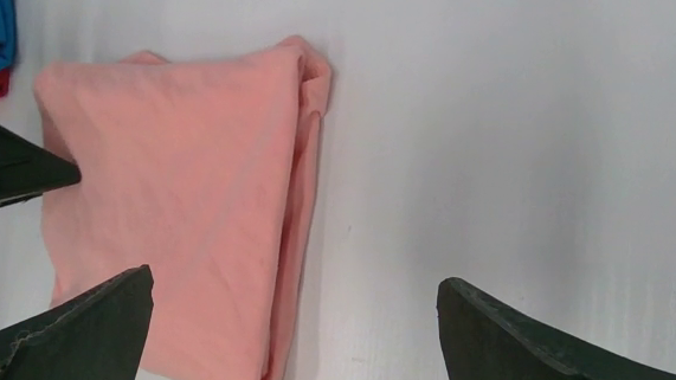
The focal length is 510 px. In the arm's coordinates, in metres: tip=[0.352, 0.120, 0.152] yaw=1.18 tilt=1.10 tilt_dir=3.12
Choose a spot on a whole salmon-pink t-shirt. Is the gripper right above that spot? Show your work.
Whole salmon-pink t-shirt: at (176, 213)
Going straight down, the gripper lands at: (449, 282)
Error right in the image ≈ -0.176 m
Error up in the image ≈ 0.044 m
Image right, in the arm's axes = (cos(yaw), sin(yaw)) = (cos(1.18), sin(1.18)) = (0.381, 0.925)
Image up, in the arm's axes = (-sin(yaw), cos(yaw)) = (-0.925, 0.381)
Move = error right * image right + error up * image up = -0.176 * (0.381, 0.925) + 0.044 * (-0.925, 0.381) = (-0.108, -0.146) m
Target = tip + move = (0.352, 0.120) + (-0.108, -0.146) = (0.244, -0.026) m
Distance to move = sqrt((-0.108)^2 + (-0.146)^2) = 0.182 m
Lined up (within 0.02 m)? 0.182 >= 0.02, so no
